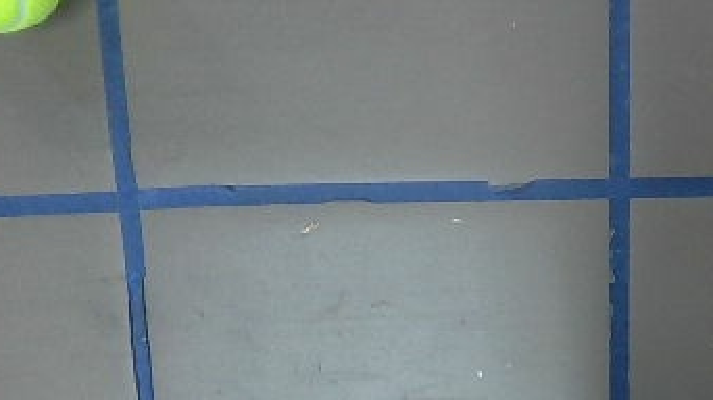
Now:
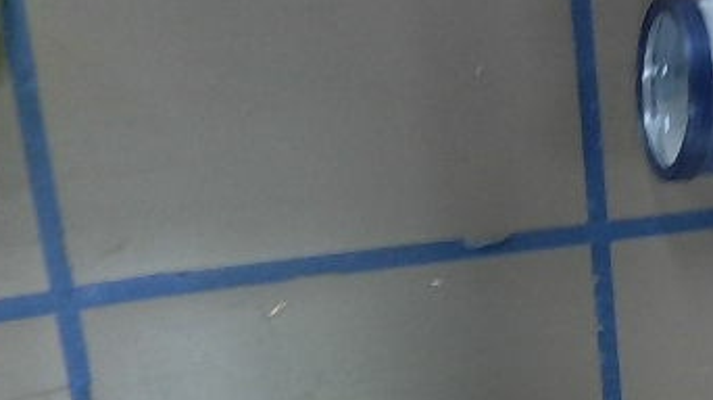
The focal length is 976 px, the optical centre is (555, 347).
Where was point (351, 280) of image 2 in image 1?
[379, 209]
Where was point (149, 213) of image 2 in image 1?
[206, 130]
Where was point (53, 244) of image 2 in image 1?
[123, 150]
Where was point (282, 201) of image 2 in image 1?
[323, 129]
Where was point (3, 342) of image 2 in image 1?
[75, 232]
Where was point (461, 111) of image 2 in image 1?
[496, 58]
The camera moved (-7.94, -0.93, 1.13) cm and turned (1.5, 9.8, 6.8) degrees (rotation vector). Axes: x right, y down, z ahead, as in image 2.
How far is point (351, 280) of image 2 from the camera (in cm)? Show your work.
Match in image 1: (379, 209)
Lens distortion: small
Without the rotation = (379, 209) rotated by (-1.5, -9.8, -6.8) degrees = (186, 262)
Shift in x = 186 - 351 = -165 px
Pixels from centre = 186 - 555 = -369 px
Depth = (focal length * move right - pixels from centre * move ahead) / shift = (976 * (-7.94) - (-369) * 1.13) / (-165) = (-7749.44 - (-416.97)) / (-165) = -7332.47 / (-165) = 44.4 cm
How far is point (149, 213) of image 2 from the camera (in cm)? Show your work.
Match in image 1: (206, 130)
Lens distortion: small
Without the rotation = (206, 130) rotated by (-1.5, -9.8, -6.8) degrees = (-18, 196)
Shift in x = -18 - 149 = -167 px
Pixels from centre = -18 - 555 = -573 px
Depth = (focal length * move right - pixels from centre * move ahead) / shift = (976 * (-7.94) - (-573) * 1.13) / (-167) = (-7749.44 - (-647.49)) / (-167) = -7101.95 / (-167) = 42.5 cm
